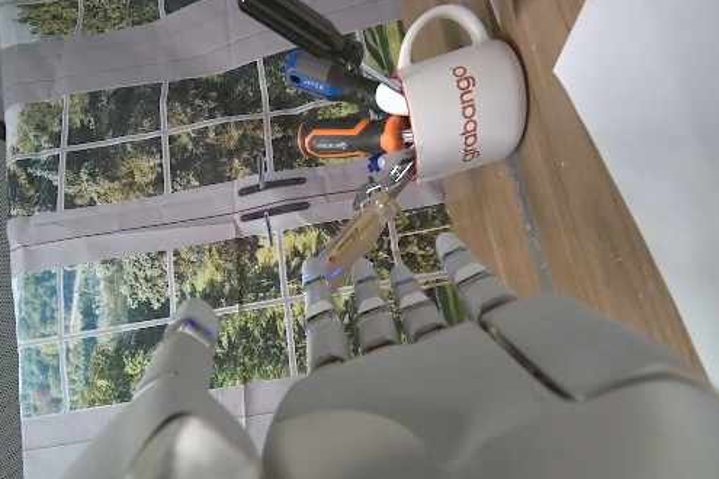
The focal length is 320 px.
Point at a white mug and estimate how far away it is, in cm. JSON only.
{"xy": [464, 87], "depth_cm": 24.3}
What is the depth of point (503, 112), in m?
0.247
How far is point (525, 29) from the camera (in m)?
0.232
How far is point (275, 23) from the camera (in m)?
0.211
